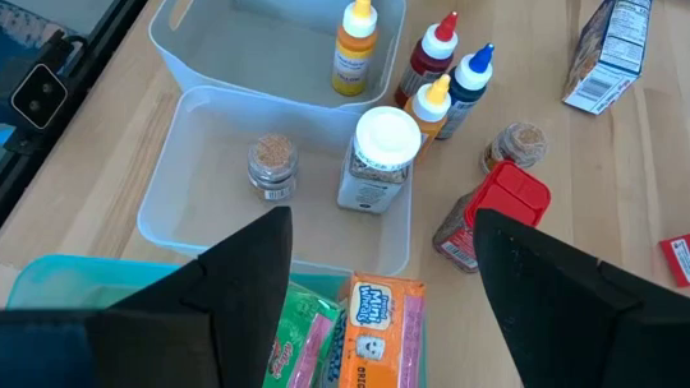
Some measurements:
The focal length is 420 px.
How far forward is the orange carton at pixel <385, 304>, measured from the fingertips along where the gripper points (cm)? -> around 7.3 centimetres
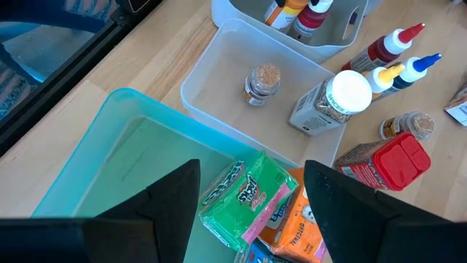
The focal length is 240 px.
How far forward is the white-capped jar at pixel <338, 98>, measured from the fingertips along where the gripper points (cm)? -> around 13.4 centimetres
